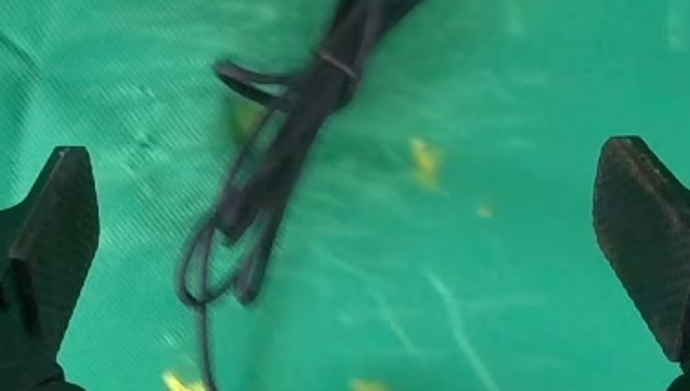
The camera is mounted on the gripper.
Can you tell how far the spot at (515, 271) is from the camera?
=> Roughly 28.6 cm from the viewpoint.
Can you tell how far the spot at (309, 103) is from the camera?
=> Roughly 23.5 cm from the viewpoint.
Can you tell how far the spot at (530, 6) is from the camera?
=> Roughly 25.2 cm from the viewpoint.
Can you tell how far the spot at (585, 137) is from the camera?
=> Roughly 27.3 cm from the viewpoint.
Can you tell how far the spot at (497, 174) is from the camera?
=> Roughly 27.0 cm from the viewpoint.
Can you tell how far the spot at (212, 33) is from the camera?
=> Roughly 22.7 cm from the viewpoint.
